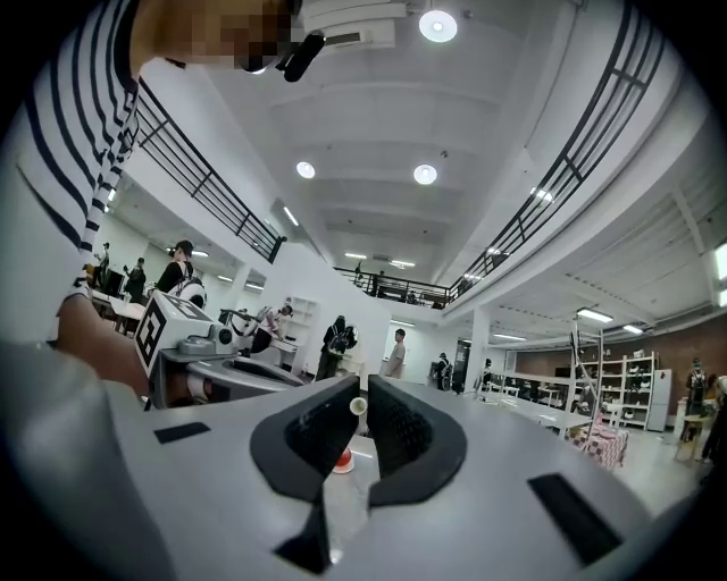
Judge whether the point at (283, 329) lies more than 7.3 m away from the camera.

no

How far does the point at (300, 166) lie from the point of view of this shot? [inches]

145.6 in

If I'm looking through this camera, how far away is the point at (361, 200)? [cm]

573.0 cm

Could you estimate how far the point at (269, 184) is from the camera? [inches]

172.3 in

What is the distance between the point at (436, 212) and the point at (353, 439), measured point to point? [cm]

632.5 cm

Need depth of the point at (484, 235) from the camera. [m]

5.521 m

